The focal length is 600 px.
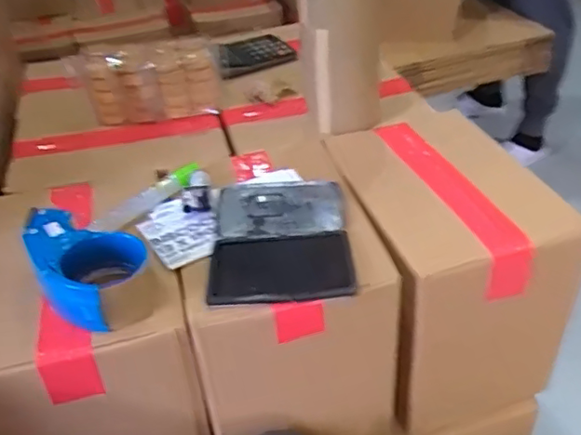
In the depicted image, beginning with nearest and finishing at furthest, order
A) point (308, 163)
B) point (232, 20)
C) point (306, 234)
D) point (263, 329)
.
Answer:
point (263, 329) < point (306, 234) < point (308, 163) < point (232, 20)

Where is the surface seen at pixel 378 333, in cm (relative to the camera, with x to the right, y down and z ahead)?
(9.2, 12.1, 63.0)

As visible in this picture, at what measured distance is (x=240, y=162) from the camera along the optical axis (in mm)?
756

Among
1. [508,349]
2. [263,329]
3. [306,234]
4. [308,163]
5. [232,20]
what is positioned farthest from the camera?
[232,20]

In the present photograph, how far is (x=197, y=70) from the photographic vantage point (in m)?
0.804

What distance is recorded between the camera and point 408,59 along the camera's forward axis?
1409 mm

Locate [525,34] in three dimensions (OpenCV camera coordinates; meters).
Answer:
(0.583, -0.454, 1.493)

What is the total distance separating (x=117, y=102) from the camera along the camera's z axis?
819 millimetres

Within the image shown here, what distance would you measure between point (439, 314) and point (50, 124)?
0.600m

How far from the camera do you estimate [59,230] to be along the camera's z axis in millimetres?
577

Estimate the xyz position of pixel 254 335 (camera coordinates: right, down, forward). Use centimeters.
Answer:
(-3.4, 11.1, 56.6)

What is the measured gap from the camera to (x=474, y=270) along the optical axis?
58.7 centimetres

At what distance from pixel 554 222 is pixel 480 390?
0.786ft

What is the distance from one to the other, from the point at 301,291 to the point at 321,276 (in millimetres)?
24

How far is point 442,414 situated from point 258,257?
330 millimetres

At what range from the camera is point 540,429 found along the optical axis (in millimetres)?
1616

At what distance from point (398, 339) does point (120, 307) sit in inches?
11.50

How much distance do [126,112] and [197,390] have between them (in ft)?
1.369

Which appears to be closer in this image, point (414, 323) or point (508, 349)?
point (414, 323)

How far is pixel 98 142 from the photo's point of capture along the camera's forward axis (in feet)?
2.683

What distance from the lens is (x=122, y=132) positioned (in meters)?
0.825

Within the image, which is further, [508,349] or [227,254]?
[508,349]

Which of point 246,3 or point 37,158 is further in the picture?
point 246,3
